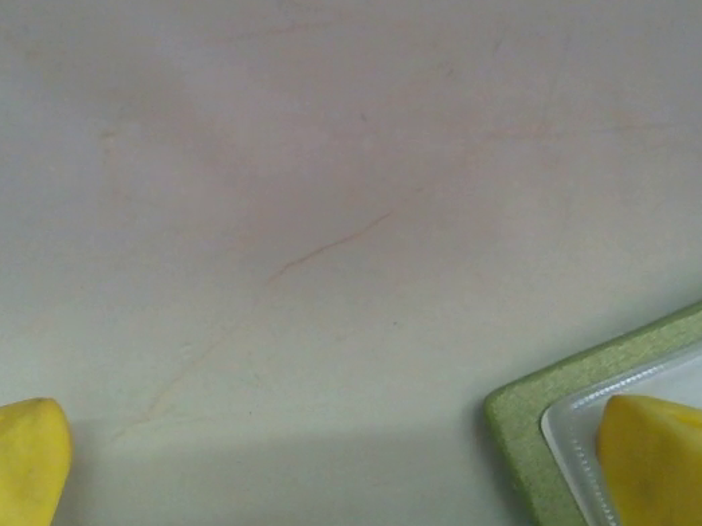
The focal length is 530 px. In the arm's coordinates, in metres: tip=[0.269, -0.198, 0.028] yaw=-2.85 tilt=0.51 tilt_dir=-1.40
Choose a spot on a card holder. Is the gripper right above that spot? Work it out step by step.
Card holder: pixel (514, 424)
Spot straight below the gripper: (328, 408)
Offset right in the image ≈ 0.036 m
Offset up in the image ≈ -0.004 m
Image right, in the arm's axes = (cos(yaw), sin(yaw)) = (cos(-2.85), sin(-2.85)) = (-0.958, -0.287)
Image up, in the arm's axes = (-sin(yaw), cos(yaw)) = (0.287, -0.958)
Move = offset right * image right + offset up * image up = 0.036 * (-0.958, -0.287) + (-0.004) * (0.287, -0.958) = (-0.036, -0.006) m
Goal = tip + move = (0.269, -0.198) + (-0.036, -0.006) = (0.233, -0.204) m
Length of the move = sqrt((-0.036)^2 + (-0.006)^2) = 0.036 m
Lined up (within 0.02 m)? 0.036 >= 0.02, so no
